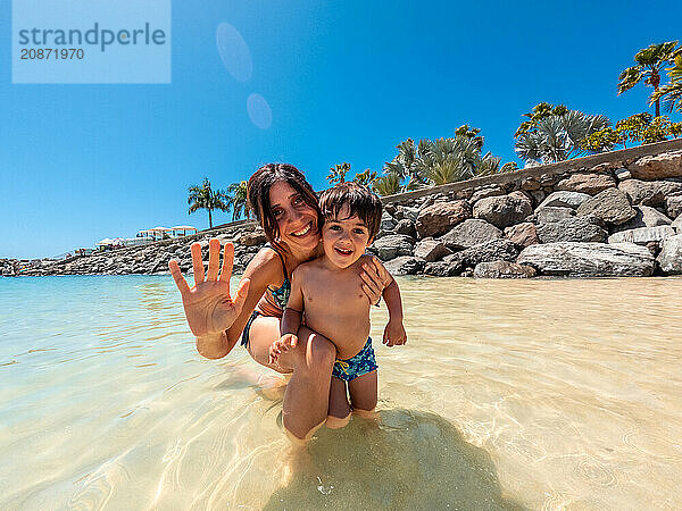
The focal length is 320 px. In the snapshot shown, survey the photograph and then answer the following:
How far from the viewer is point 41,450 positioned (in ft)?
4.60

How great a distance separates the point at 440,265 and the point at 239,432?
8351 millimetres

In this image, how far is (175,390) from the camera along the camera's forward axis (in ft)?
6.68

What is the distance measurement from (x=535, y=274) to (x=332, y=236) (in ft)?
25.5

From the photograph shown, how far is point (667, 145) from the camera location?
28.2ft

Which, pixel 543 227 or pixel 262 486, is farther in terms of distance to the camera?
pixel 543 227

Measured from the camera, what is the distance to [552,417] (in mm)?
1511

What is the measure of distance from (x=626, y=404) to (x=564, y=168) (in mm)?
10541

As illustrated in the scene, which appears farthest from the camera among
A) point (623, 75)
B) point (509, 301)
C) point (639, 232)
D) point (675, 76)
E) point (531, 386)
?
point (623, 75)

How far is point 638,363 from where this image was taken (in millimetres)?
2045

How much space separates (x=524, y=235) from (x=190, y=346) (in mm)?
9195

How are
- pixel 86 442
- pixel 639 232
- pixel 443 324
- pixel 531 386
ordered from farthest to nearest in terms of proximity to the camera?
pixel 639 232 → pixel 443 324 → pixel 531 386 → pixel 86 442

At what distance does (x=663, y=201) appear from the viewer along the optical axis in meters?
8.18

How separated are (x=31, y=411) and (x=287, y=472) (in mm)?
1610

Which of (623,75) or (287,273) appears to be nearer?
(287,273)

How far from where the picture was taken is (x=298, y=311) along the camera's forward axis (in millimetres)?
1619

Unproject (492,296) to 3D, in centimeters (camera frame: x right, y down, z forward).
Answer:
(240, 66, 505)

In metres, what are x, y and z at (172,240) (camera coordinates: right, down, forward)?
(-15.42, -1.40, 29.19)

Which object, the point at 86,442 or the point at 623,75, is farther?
the point at 623,75

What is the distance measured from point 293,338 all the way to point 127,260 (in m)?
28.3

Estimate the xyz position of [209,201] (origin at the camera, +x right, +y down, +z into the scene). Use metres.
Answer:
(-22.18, -9.12, 53.97)

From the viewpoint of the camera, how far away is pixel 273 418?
64.0 inches

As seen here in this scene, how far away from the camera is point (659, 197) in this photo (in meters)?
8.19
